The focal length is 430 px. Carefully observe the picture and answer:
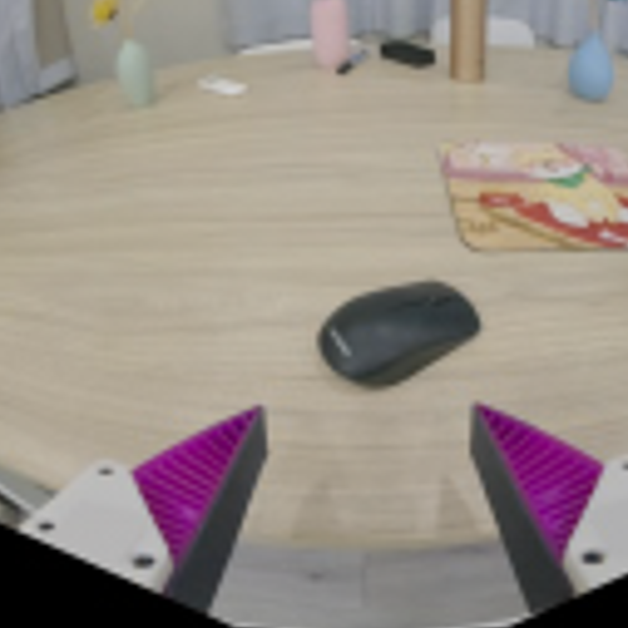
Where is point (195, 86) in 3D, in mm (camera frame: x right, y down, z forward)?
(-252, -441, 759)

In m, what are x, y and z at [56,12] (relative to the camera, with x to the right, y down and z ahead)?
(-1.011, -1.026, 1.064)

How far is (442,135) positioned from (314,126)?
0.573 ft

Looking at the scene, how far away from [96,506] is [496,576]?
968mm

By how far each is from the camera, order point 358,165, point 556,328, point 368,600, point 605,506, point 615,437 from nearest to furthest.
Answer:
point 605,506 → point 615,437 → point 556,328 → point 358,165 → point 368,600

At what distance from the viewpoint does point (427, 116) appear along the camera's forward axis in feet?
1.771

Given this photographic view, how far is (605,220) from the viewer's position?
34.4cm

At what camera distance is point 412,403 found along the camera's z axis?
25.7 cm

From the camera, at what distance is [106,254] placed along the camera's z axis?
40.0 cm

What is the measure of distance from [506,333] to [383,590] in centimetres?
78.4

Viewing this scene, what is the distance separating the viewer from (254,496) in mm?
229

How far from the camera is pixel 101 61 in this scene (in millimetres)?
1273

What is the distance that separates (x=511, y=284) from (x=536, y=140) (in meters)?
0.283

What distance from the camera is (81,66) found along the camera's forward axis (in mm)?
1281

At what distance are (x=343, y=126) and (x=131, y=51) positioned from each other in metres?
0.448

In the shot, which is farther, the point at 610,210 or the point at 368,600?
the point at 368,600

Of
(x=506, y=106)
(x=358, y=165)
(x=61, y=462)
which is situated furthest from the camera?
(x=506, y=106)

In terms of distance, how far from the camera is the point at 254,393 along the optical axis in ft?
0.907

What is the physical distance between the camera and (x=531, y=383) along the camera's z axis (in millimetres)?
251

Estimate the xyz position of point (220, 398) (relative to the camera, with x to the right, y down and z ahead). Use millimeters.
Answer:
(-62, 56, 276)

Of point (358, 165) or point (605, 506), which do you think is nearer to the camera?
point (605, 506)

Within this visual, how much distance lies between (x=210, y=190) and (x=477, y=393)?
0.352 m

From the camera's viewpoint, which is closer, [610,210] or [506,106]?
[610,210]
